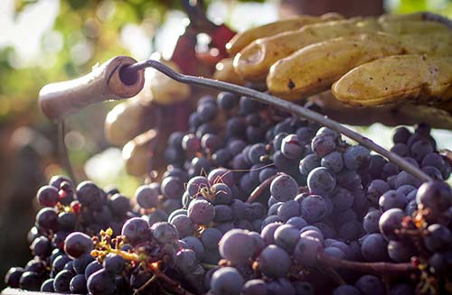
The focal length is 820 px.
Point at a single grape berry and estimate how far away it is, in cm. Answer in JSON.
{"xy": [284, 188], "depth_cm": 44.1}
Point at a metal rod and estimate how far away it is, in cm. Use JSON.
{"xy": [279, 106], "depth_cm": 41.2}
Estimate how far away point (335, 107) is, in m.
0.608
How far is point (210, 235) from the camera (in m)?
0.424
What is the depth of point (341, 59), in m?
0.529
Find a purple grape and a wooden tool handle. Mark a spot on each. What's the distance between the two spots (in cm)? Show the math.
Purple grape: at (236, 246), depth ≈ 37.8 cm
Wooden tool handle: at (91, 88), depth ≈ 47.4 cm
Difference in the image plane ≈ 11.5 cm
Depth difference = 47.4 - 37.8 = 9.6 cm
Straight-line distance = sqrt(difference in the image plane^2 + depth difference^2) = sqrt(11.5^2 + 9.6^2) = 15.0 cm
